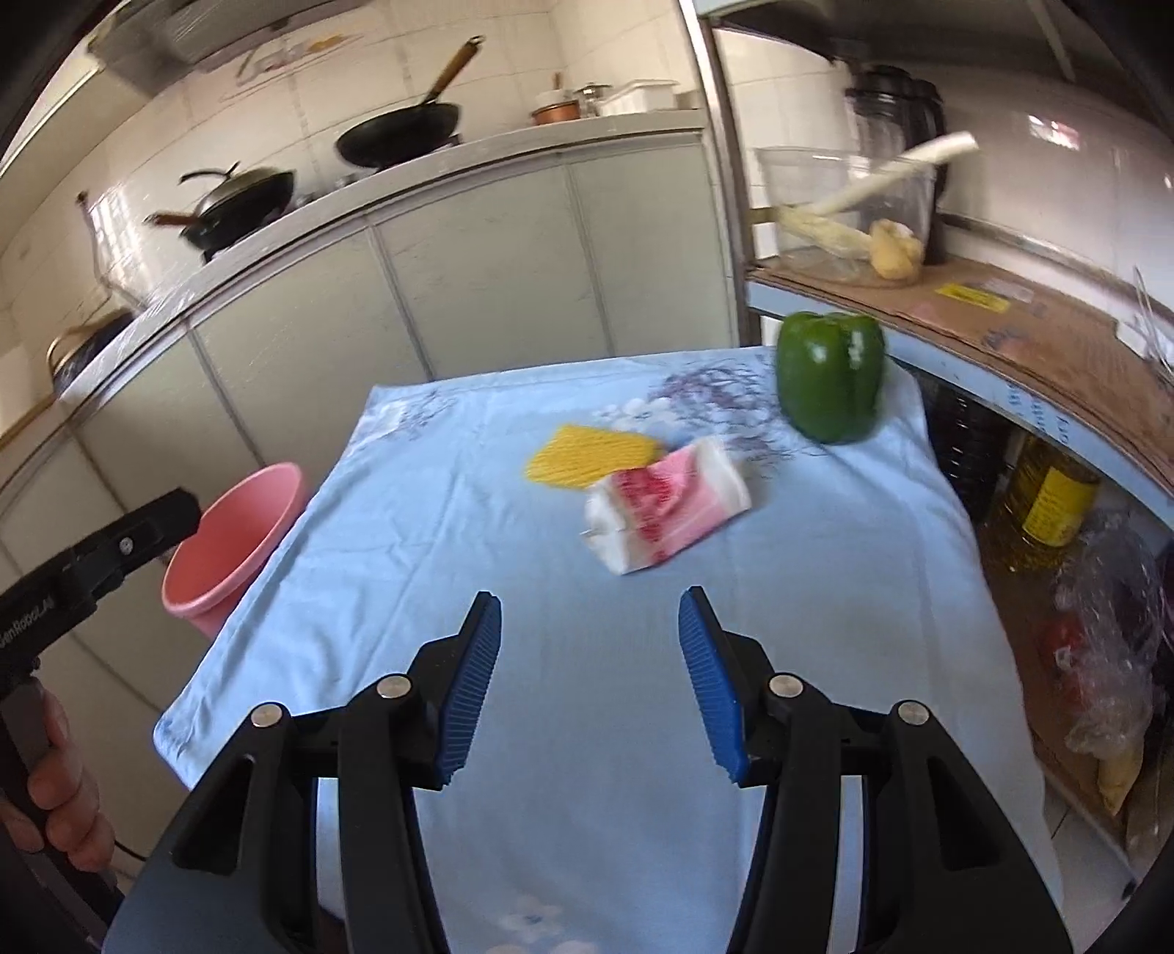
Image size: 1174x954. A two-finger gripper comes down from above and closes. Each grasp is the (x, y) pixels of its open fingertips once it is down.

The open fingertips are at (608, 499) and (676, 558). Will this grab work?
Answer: Yes

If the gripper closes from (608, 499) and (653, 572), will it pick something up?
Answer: Yes

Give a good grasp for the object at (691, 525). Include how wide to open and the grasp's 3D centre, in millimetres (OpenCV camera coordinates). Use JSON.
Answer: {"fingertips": [[581, 514], [655, 571]], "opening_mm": 63, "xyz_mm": [14, 30, 244]}

